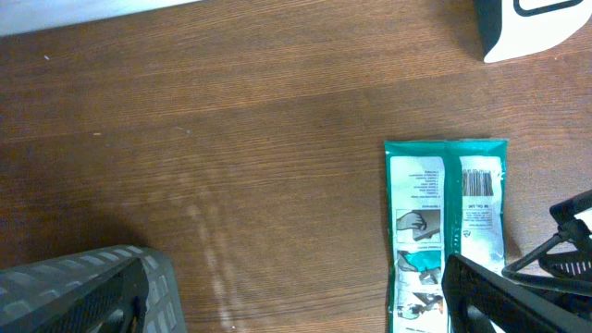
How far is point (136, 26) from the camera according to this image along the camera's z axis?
40.1cm

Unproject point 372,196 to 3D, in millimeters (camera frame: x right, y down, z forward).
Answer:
(92, 36, 370)

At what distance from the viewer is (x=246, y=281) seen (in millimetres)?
377

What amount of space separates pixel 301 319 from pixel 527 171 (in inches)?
12.96

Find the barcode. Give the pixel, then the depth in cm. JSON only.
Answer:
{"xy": [477, 180], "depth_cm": 34.6}

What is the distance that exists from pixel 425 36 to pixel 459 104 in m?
0.094

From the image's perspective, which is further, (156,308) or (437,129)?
(437,129)

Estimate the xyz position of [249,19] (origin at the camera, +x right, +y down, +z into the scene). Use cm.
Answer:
(-6.3, -19.2, 39.0)

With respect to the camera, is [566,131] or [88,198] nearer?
[566,131]

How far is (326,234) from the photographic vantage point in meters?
0.372

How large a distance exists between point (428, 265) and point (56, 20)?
0.573 metres

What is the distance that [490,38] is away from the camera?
334 millimetres

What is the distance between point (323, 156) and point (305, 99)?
76 mm

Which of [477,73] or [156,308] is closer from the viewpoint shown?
[156,308]

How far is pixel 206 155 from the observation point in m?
0.387

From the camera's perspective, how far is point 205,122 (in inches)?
15.32

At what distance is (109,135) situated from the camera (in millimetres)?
398

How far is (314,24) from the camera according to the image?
38.3 cm
